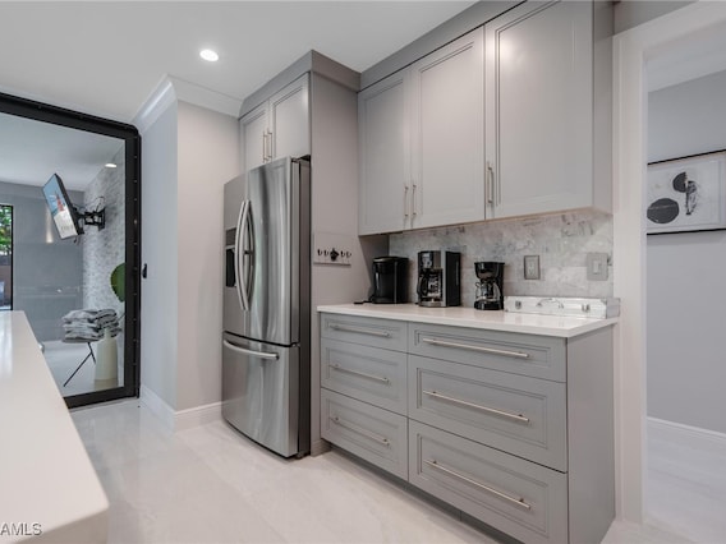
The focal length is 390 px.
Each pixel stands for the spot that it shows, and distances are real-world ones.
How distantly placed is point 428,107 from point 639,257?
1.32 metres

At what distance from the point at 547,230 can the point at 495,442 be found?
1126 millimetres

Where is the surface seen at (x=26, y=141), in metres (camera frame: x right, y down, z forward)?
(-2.67, -1.04, 3.07)

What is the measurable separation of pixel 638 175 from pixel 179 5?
2.40 meters

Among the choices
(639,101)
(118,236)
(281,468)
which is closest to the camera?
(639,101)

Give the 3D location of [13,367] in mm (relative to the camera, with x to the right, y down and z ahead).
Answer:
(-751, 205, 833)

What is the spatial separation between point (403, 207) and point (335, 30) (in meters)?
1.08

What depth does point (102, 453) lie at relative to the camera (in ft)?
7.89

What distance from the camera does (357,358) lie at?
2.20 metres

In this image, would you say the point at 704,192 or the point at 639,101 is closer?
the point at 639,101

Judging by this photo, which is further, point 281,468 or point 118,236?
point 118,236

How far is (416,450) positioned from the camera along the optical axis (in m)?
1.87

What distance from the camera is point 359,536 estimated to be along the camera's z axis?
165cm

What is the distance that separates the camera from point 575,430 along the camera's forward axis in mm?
1437

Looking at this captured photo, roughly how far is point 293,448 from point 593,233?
204 cm

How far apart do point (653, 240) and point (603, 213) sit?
52.4 inches

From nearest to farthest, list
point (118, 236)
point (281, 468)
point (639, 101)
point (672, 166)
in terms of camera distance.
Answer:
point (639, 101), point (281, 468), point (672, 166), point (118, 236)

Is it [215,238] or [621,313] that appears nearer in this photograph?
[621,313]

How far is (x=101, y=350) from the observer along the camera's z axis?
3409mm

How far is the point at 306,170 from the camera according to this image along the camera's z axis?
2428 millimetres

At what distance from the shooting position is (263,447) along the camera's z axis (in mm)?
2528

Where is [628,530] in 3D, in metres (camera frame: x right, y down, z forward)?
(1.17, 1.14, 1.71)

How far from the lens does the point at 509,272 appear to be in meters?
2.21
